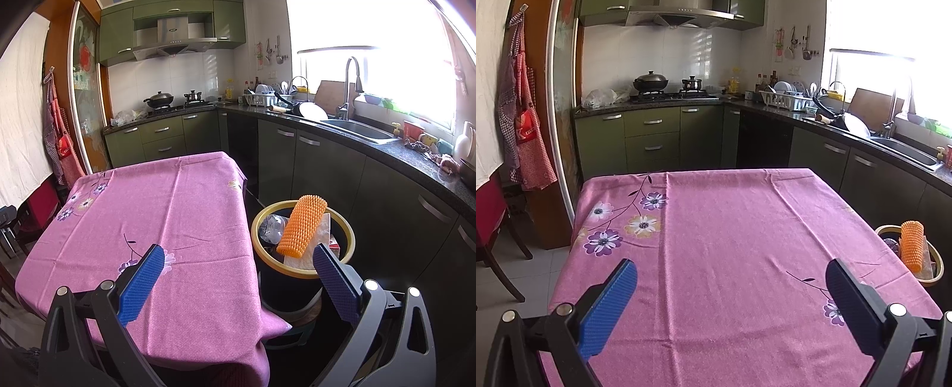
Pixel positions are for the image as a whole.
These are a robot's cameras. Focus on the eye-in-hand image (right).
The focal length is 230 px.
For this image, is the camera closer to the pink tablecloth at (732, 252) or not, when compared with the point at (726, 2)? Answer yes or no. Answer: Yes.
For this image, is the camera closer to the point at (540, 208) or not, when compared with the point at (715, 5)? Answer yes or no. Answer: Yes.
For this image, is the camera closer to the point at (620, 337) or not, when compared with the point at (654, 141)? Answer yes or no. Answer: Yes.
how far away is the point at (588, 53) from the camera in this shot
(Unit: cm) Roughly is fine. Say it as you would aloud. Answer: One hundred sixty-five centimetres.
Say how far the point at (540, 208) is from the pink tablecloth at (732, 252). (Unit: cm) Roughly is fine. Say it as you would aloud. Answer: One hundred thirty-six centimetres.
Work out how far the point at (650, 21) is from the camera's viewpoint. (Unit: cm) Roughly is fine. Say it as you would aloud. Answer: One hundred sixty-seven centimetres.
